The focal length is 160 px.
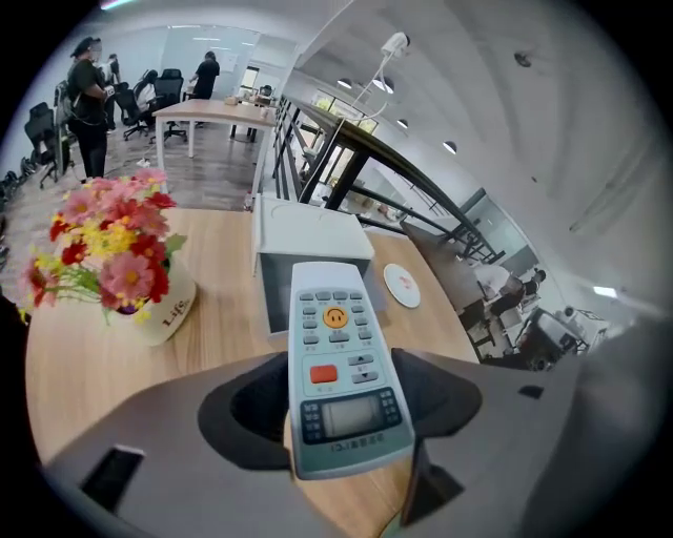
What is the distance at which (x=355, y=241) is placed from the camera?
349 millimetres

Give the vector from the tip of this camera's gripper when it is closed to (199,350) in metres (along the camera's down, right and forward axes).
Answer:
(0.053, -0.201, 0.053)

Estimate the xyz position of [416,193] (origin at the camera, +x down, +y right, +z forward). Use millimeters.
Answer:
(-3453, 3354, 6069)

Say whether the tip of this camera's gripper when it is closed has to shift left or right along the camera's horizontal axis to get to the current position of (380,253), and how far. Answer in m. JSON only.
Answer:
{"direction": "right", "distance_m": 0.129}

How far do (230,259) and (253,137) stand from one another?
138.35 inches

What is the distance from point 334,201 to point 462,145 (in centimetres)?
685.5

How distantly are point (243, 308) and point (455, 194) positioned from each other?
7.10m

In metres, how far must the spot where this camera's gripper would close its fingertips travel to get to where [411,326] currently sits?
0.36

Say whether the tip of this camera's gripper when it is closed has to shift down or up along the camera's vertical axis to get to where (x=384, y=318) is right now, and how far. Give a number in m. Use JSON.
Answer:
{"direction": "down", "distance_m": 0.057}

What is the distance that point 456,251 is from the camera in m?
1.38

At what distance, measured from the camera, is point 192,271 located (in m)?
0.21

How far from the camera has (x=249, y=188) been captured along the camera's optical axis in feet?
5.05

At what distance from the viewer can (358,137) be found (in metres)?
0.50

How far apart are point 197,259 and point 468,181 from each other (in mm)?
7142

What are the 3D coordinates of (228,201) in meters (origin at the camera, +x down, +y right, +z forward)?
(-0.709, -1.089, 1.294)

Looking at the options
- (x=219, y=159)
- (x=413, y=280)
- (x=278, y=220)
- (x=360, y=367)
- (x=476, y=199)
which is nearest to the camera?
(x=360, y=367)

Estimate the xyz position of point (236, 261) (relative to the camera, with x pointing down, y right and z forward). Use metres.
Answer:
(-0.022, -0.192, 0.263)

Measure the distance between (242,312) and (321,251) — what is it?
0.17 metres

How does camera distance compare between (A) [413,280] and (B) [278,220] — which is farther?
(A) [413,280]

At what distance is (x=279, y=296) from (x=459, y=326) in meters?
0.68

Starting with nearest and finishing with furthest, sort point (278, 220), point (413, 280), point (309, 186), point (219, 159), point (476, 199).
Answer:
point (278, 220) → point (413, 280) → point (309, 186) → point (219, 159) → point (476, 199)

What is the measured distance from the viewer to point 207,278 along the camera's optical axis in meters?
0.22

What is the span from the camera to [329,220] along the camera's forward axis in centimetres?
34.8

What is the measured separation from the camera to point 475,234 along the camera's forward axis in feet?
4.91

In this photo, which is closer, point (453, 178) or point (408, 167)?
point (408, 167)

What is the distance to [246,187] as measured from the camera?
1.53 m

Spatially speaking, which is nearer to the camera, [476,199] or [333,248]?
[333,248]
